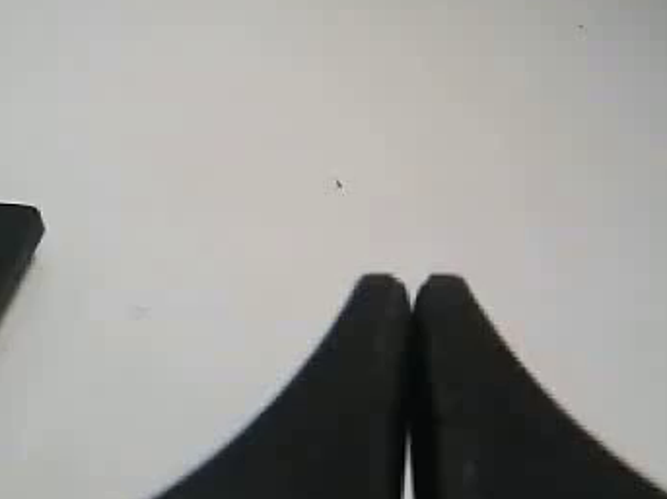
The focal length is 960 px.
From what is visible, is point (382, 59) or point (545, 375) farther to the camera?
point (382, 59)

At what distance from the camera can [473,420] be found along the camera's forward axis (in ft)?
0.268

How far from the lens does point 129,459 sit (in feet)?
1.074

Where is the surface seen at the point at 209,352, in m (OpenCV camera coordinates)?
(-0.045, 0.037, 0.362)

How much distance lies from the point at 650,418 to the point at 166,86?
28.7 cm

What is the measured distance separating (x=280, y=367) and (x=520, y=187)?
0.155 metres

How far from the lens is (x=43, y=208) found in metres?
0.417

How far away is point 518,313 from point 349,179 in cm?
10.6

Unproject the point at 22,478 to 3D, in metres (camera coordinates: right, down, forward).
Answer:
(-0.096, 0.070, 0.321)

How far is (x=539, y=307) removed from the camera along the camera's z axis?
387 millimetres

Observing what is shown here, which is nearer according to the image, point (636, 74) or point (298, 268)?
point (298, 268)

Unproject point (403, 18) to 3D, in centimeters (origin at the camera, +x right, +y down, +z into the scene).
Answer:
(4.2, -14.0, 56.8)

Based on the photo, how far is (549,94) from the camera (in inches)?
20.11

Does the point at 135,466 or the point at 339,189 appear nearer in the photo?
the point at 135,466

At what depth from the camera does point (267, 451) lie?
7.7 cm

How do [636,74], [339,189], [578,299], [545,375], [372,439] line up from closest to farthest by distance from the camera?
[372,439]
[545,375]
[578,299]
[339,189]
[636,74]

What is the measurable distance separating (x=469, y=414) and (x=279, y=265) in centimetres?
31.8

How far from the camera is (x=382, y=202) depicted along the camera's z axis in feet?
1.419

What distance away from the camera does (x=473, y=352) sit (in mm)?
95

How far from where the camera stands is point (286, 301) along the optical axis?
38.3cm

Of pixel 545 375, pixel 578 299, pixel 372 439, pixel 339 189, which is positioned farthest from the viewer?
pixel 339 189

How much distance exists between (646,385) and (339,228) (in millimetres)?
141

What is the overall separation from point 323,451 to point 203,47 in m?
0.472
